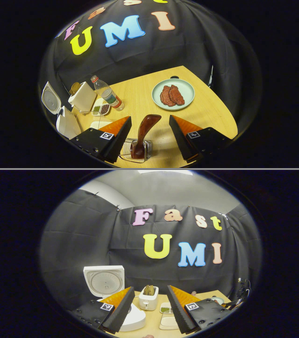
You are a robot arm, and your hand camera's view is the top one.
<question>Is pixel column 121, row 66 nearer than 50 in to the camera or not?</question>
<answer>Yes</answer>
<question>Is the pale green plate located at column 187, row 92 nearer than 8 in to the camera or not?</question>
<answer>No</answer>
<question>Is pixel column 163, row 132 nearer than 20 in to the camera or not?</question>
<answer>Yes</answer>
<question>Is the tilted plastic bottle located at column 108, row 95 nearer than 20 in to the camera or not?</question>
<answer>Yes</answer>
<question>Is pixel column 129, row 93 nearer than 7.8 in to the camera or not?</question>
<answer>No</answer>
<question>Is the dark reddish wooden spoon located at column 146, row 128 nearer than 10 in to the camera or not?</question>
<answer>Yes</answer>
